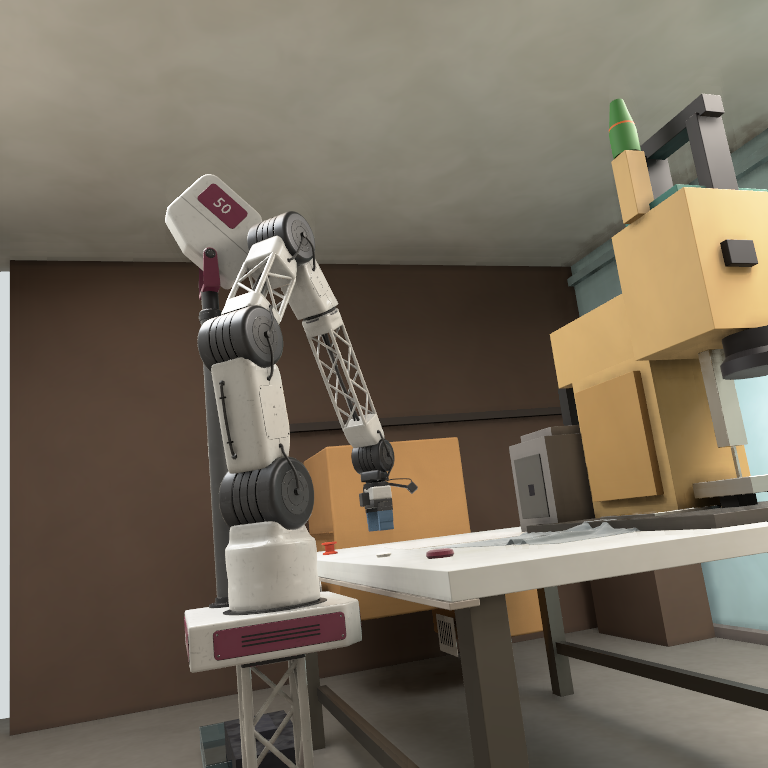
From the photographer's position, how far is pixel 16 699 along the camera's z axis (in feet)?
11.366

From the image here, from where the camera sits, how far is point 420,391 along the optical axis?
452.2cm

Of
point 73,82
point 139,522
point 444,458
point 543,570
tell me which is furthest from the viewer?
point 139,522

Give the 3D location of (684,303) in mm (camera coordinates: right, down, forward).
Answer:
(712, -191, 1597)

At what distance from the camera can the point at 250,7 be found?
2.271m

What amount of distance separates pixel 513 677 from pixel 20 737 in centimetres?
327.3

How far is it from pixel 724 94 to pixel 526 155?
91.8 cm

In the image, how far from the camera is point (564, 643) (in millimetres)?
2993

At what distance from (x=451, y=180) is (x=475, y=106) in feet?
2.121

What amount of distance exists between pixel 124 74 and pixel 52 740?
302.5cm

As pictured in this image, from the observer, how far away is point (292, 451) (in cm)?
417.6

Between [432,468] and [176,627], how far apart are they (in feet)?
5.659

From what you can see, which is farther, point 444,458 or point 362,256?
point 362,256

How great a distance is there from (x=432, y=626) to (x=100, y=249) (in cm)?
302.4

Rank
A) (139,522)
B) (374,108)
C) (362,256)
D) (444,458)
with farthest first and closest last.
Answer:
1. (362,256)
2. (139,522)
3. (444,458)
4. (374,108)

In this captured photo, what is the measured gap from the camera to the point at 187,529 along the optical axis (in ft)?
12.773

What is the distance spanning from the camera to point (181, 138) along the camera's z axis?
295.6 centimetres

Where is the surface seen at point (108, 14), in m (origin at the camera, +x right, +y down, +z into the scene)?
(-0.912, -1.224, 2.232)

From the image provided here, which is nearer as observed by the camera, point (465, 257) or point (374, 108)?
point (374, 108)

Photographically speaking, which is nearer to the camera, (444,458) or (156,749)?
(156,749)

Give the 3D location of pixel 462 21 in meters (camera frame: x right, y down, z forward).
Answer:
(0.285, -1.316, 2.448)

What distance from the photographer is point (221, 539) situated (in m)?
1.546

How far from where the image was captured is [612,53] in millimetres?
2719
